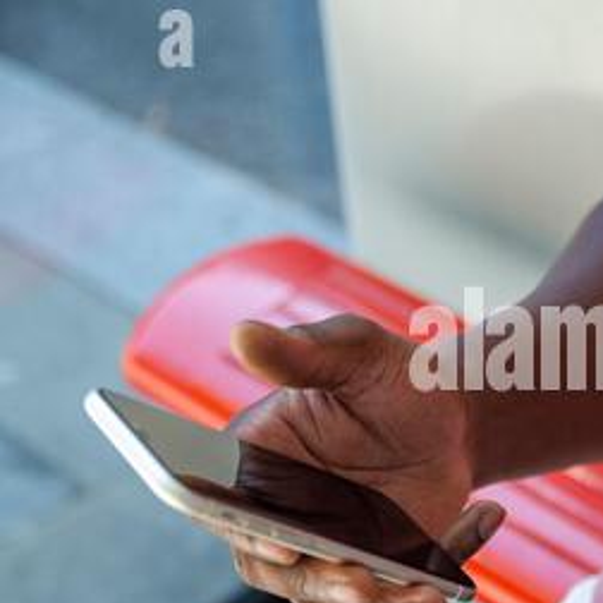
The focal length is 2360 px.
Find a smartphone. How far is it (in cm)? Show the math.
Position in the image: (271, 496)
Opposite edges: (89, 415), (472, 582)
Size in the image = √((472 - 89)² + (582 - 415)²) = 418 px
True size ≈ 13.2 cm
Distance = focal length · true size / size in the image = 2360 · 13.2 / 418 = 74.5 cm
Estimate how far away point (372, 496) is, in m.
0.790
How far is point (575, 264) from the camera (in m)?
0.926
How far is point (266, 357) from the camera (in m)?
0.744
